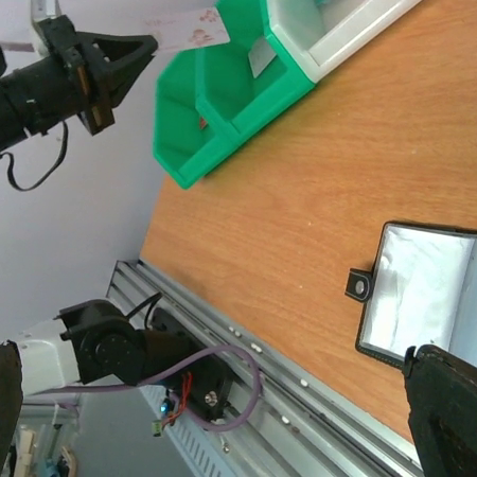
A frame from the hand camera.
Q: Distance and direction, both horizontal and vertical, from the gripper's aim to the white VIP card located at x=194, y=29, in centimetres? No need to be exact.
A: 2 cm to the left, then 6 cm up
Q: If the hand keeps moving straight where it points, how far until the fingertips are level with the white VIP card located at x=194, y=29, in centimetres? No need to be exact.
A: Approx. 41 cm
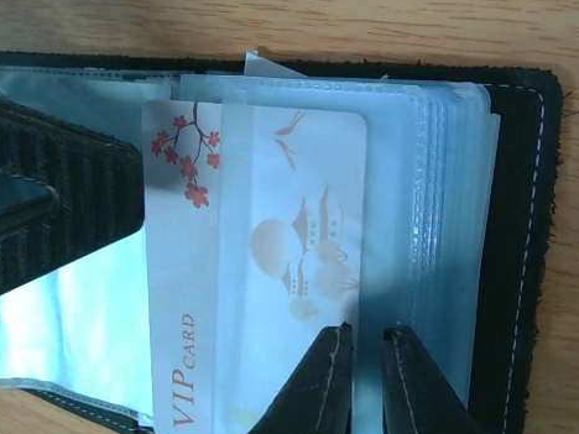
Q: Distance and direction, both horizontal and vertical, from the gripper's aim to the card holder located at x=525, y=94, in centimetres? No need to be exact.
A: 3 cm to the right, then 5 cm up
